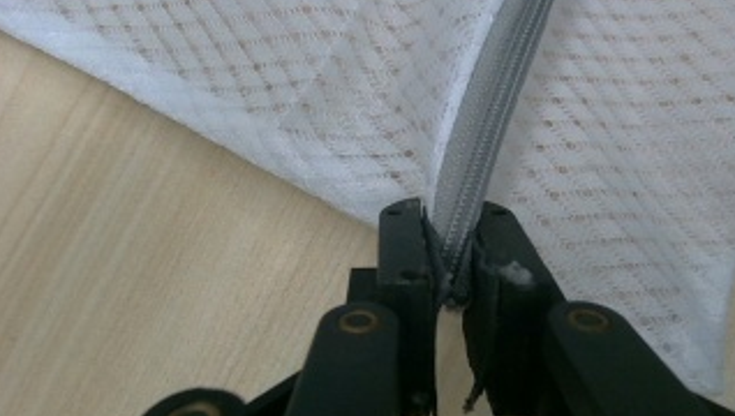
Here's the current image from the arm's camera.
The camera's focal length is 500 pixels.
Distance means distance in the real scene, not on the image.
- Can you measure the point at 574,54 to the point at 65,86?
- It comes to 14.4 cm.
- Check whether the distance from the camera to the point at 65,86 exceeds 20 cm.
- no
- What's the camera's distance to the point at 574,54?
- The depth is 13.2 cm.
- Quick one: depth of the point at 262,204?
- Depth: 13.7 cm.
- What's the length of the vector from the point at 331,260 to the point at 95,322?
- My estimate is 6.5 cm.
